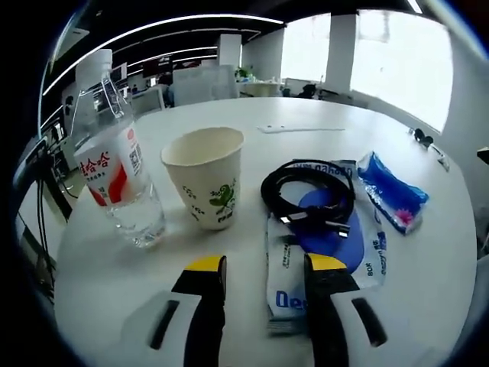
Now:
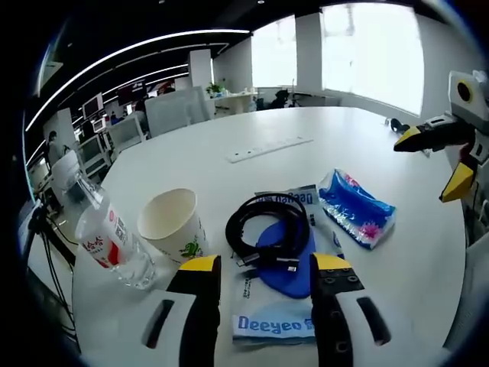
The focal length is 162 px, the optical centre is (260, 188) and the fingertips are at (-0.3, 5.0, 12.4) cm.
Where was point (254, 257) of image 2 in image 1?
[301, 216]
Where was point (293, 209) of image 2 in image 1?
[334, 179]
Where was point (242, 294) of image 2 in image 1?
[281, 262]
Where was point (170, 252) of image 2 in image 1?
[197, 194]
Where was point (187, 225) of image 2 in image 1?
[229, 161]
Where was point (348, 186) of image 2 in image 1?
[385, 170]
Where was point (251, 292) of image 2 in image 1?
[291, 261]
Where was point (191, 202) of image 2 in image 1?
[237, 139]
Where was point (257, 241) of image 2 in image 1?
[298, 203]
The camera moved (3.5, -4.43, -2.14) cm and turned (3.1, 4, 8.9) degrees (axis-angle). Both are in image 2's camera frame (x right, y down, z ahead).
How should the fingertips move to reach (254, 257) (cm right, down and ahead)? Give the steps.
Same point in image 1: (301, 216)
Lens distortion: small
With the camera's turn undone = (301, 216) rotated by (-3.1, -4, -8.9) degrees = (294, 219)
Disparity in x = 294 − 254 = 40 px
Pixels from centre = 294 − 260 = 34 px
Depth = (focal length × move right − pixels from centre × move ahead) ÷ disparity = (162 × 3.5 − 34 × (-2.14)) ÷ 40 = (567 − (-72.76)) ÷ 40 = 639.76 ÷ 40 = 16.0 cm
Right of the camera ≈ -0.5 cm
Down from the camera ≈ 7.3 cm
From the fingertips = (right, down, depth) − fingertips = (-0.5, 7.3, 16.0) − (-0.3, 5.0, 12.4) = (-0.2, 2.3, 3.6) cm
Between the fingers? no
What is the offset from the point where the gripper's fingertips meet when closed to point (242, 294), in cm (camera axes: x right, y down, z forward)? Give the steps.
Same point in image 1: (281, 262)
Lens distortion: too large to triangulate
Estimated depth ≈ 13.7 cm
Right of the camera ≈ -1.8 cm
Down from the camera ≈ 10.7 cm
From the fingertips = (right, down, depth) − fingertips = (-1.8, 10.7, 13.7) − (-0.3, 5.0, 12.4) = (-1.5, 5.7, 1.3) cm
Between the fingers? no
